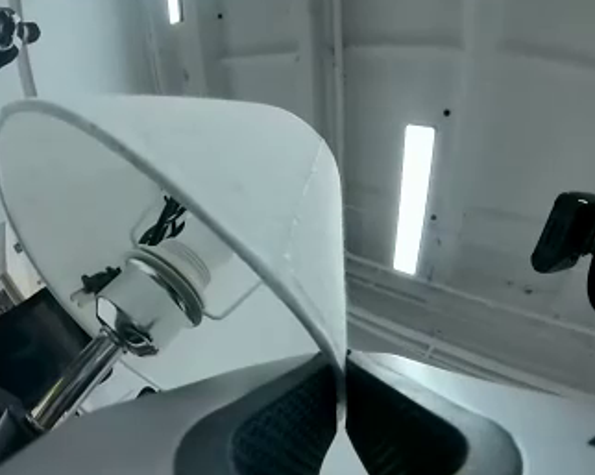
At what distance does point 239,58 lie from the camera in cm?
296.2

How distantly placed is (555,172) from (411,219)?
4.543 ft

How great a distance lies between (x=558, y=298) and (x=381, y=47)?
10.157ft

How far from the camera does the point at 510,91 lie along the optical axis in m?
1.646

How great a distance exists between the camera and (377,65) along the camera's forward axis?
216.4 centimetres

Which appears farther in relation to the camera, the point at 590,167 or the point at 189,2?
the point at 189,2

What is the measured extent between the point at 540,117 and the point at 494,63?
577 mm

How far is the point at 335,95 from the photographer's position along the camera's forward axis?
2.499 metres

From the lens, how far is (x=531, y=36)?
1.340 metres

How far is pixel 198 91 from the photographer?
332.8 centimetres

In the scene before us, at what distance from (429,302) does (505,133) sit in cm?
195.3

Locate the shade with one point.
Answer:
(206, 183)

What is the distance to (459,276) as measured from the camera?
2.739 metres

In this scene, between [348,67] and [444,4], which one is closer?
[444,4]

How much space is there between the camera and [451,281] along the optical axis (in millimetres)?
2825

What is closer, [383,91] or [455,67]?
[455,67]

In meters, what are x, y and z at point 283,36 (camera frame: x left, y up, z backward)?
(0.195, 2.065, -2.481)

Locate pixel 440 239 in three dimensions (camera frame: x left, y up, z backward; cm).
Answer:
(-147.4, -3.6, -266.0)
